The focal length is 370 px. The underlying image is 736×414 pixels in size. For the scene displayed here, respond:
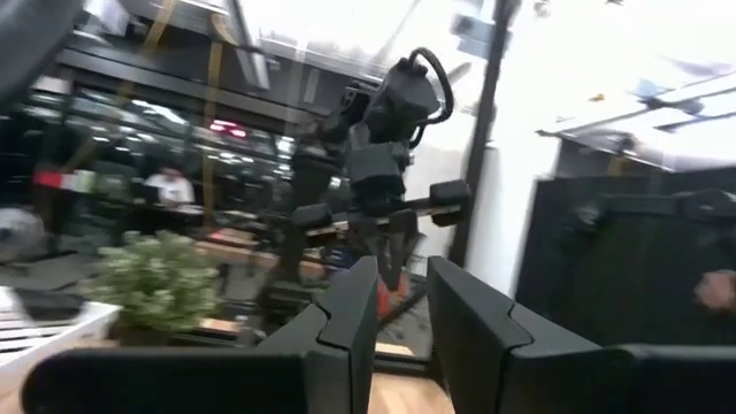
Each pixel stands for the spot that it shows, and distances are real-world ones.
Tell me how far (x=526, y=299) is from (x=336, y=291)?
2900 millimetres

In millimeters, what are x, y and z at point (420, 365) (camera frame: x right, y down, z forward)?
(110, 340, 820)

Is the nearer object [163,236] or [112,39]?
[163,236]

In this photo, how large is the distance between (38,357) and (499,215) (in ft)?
11.97

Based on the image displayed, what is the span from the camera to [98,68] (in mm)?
3689

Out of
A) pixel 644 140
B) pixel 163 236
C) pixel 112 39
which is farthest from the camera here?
pixel 112 39

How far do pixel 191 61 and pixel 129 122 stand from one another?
880mm

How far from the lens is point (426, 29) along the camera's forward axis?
3517 mm

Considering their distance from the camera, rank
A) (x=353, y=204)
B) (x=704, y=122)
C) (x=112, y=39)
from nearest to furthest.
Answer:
1. (x=353, y=204)
2. (x=704, y=122)
3. (x=112, y=39)

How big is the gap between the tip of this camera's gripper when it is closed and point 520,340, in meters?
0.05

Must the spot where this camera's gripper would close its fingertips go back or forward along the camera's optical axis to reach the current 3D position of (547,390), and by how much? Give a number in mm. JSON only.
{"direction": "back", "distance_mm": 62}

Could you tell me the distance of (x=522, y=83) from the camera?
3.30m

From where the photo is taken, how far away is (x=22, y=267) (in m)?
3.06

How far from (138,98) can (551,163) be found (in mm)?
4094

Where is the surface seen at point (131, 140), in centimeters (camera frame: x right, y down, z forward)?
(-238.4, -70.0, 369.0)

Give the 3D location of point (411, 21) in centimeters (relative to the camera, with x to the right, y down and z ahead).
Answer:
(37.9, -176.9, 345.8)

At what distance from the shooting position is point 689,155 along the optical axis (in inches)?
117.93

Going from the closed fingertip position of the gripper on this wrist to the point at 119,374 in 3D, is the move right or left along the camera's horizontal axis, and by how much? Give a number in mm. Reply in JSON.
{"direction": "left", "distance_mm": 34}

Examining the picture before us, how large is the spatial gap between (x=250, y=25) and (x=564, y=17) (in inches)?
107.22

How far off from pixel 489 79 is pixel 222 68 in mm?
3794

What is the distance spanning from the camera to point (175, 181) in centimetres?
368.5

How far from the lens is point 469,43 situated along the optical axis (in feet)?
9.21

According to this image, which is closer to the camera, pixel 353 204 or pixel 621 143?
pixel 353 204

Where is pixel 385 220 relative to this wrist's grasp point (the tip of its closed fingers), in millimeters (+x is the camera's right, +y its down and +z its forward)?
(6, -9, 293)

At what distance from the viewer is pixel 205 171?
12.458ft

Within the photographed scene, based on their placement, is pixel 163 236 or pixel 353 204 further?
pixel 163 236

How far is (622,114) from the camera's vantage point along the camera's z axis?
2868 mm
